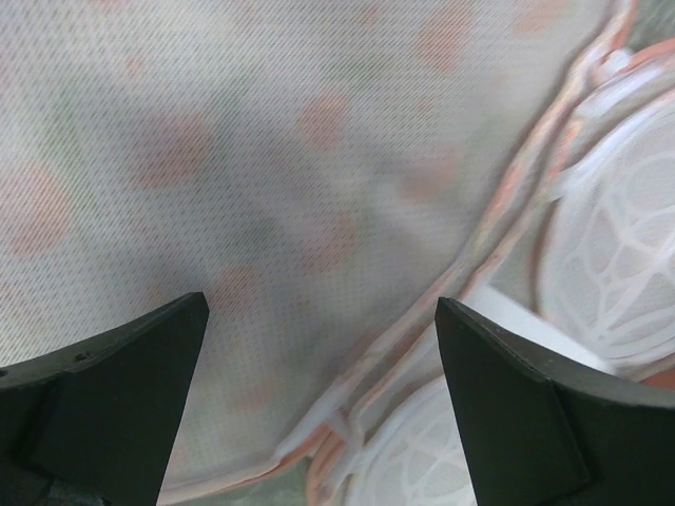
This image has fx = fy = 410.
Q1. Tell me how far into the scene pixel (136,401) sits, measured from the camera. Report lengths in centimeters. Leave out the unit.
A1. 10.0

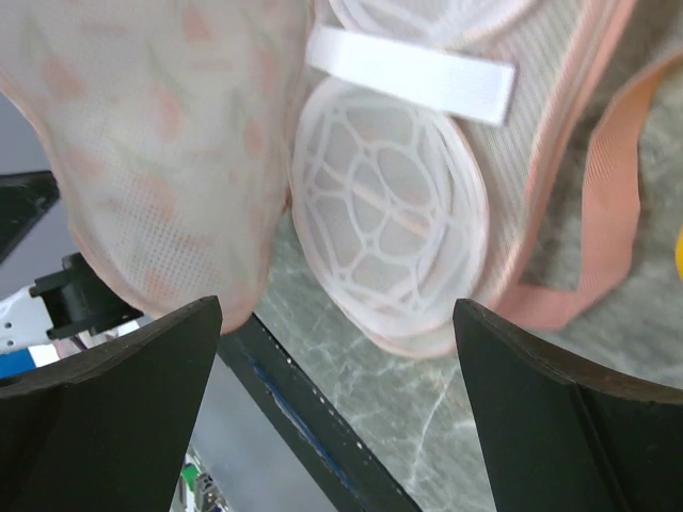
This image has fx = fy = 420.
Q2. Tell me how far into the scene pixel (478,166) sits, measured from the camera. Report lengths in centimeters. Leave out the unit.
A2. 18.8

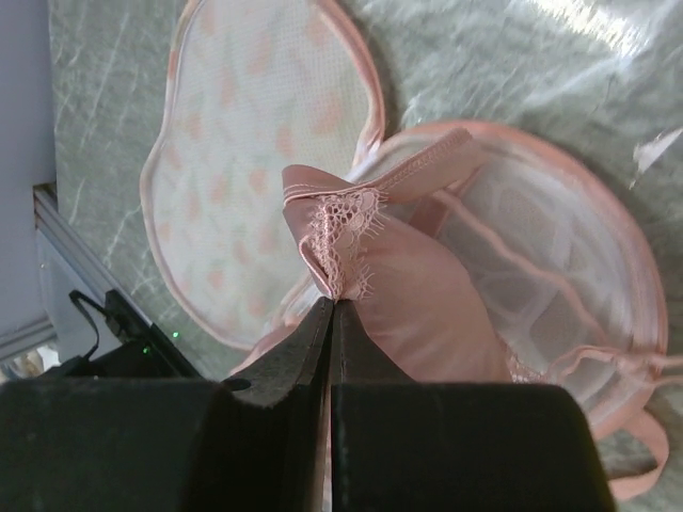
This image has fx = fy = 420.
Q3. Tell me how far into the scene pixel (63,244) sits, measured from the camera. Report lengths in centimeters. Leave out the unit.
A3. 57.6

